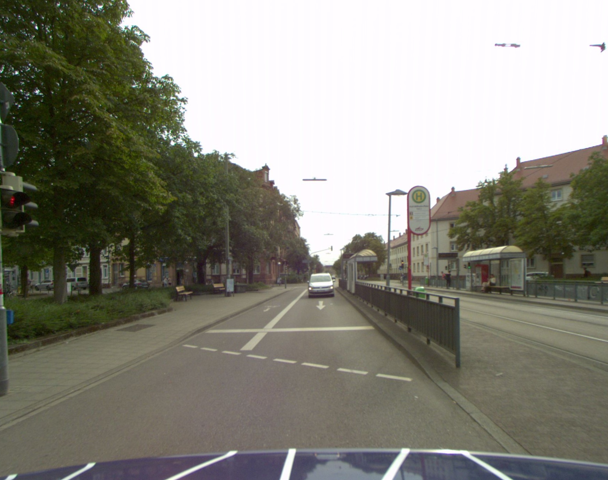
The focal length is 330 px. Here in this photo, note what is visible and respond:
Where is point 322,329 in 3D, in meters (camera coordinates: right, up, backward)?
(0.52, -2.57, -9.34)

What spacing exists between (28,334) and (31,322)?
10.7 inches

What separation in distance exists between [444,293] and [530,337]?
1582 cm

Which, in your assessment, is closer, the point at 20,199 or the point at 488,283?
the point at 20,199

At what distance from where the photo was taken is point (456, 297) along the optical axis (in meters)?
20.1

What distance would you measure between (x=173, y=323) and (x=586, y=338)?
11.4 m

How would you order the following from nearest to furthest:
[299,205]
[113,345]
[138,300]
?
1. [113,345]
2. [138,300]
3. [299,205]

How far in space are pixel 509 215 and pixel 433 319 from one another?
45.1 meters

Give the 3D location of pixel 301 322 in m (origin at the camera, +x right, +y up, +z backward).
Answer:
(-0.09, -2.76, -10.88)

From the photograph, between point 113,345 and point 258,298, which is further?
point 258,298

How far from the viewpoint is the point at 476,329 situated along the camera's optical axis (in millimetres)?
8217

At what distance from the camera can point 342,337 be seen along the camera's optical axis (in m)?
8.10

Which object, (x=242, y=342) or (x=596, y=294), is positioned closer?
(x=242, y=342)

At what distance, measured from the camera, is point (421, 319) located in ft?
21.7

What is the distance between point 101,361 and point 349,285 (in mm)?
18906

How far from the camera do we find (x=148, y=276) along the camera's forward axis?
158 ft

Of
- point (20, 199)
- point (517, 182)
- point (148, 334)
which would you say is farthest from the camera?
point (517, 182)

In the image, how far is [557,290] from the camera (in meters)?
17.0

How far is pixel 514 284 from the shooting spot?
20562 millimetres

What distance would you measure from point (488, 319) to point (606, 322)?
304cm

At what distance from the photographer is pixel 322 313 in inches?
510

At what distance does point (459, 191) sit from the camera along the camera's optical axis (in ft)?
194

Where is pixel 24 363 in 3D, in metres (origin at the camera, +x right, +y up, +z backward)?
(-5.54, -2.43, -6.17)
